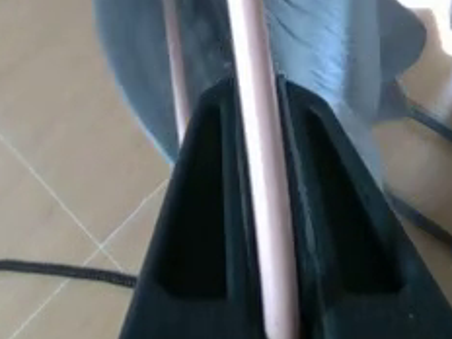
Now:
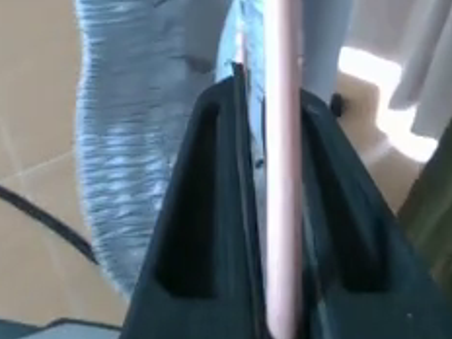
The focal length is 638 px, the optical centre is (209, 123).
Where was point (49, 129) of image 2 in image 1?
[110, 189]
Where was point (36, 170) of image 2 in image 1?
[115, 236]
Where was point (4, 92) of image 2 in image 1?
[50, 168]
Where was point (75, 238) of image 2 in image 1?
hidden
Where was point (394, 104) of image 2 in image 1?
out of view
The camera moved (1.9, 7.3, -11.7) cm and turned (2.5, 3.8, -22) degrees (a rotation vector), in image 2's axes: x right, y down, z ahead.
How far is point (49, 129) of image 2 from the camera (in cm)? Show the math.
In image 1: (110, 189)
Lens distortion: small
Without the rotation = (110, 189) rotated by (-2.5, -3.8, 22) degrees = (43, 167)
Shift in y = 167 − 129 = 38 px
Pixels from centre = 167 − 123 = 44 px
Depth = (focal length × move down − pixels from centre × move ahead) ÷ shift = (638 × 7.3 − 44 × (-11.7)) ÷ 38 = (4657.4 − (-514.8)) ÷ 38 = 5172.2 ÷ 38 = 136.1 cm
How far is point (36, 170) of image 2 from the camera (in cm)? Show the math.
In image 1: (115, 236)
Lens distortion: small
Without the rotation = (115, 236) rotated by (-2.5, -3.8, 22) degrees = (30, 213)
Shift in y = 213 − 170 = 43 px
Pixels from centre = 213 − 123 = 90 px
Depth = (focal length × move down − pixels from centre × move ahead) ÷ shift = (638 × 7.3 − 90 × (-11.7)) ÷ 43 = (4657.4 − (-1053)) ÷ 43 = 5710.4 ÷ 43 = 132.8 cm
